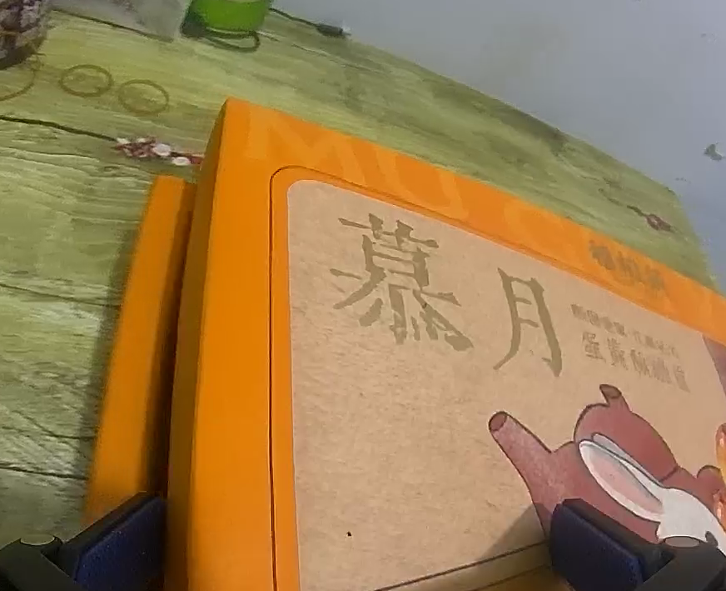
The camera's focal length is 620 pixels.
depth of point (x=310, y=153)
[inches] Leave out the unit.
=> 8.0
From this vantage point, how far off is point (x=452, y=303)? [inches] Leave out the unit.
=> 7.2
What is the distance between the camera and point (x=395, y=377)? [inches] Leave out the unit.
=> 6.1
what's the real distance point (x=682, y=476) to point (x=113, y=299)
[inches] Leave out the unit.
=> 8.8
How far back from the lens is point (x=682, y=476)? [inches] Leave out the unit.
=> 7.1
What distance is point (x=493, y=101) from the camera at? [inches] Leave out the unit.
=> 19.9
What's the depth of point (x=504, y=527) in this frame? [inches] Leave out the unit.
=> 5.5
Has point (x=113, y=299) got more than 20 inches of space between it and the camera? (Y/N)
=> N
